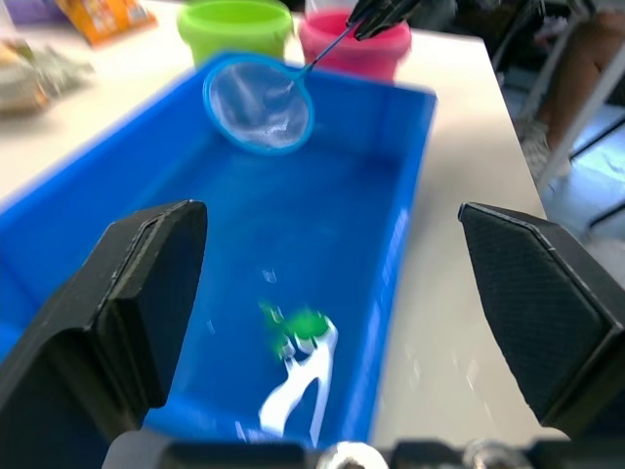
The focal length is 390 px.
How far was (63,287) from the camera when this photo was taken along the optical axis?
0.194 feet

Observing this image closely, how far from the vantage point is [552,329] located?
0.215 feet

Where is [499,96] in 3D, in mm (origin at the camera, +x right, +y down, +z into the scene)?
(255, -184, 514)

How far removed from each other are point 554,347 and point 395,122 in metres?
0.281

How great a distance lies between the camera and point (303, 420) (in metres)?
0.183

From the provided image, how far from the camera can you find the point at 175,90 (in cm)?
28.0

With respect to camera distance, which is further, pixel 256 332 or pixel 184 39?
pixel 184 39

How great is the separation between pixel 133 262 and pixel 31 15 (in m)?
0.714

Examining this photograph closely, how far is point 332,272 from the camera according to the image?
256 millimetres

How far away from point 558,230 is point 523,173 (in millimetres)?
363

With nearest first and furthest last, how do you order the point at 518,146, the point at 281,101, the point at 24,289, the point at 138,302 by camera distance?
1. the point at 138,302
2. the point at 24,289
3. the point at 281,101
4. the point at 518,146

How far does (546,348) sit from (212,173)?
0.290 meters

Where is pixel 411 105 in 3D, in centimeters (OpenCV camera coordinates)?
(8.1, -10.3, 30.8)

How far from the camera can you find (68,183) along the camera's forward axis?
0.220 metres

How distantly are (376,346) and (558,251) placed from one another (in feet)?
0.350

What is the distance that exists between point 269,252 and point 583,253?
0.216m

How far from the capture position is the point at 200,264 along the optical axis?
0.299ft

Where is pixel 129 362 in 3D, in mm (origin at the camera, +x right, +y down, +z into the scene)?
(-29, 21, 61)

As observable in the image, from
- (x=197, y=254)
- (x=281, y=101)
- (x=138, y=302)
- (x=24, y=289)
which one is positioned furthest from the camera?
(x=281, y=101)

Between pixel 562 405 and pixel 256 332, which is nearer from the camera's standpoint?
pixel 562 405

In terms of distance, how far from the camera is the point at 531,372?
2.80 inches

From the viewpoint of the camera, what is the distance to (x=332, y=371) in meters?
0.202

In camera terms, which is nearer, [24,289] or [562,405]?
[562,405]
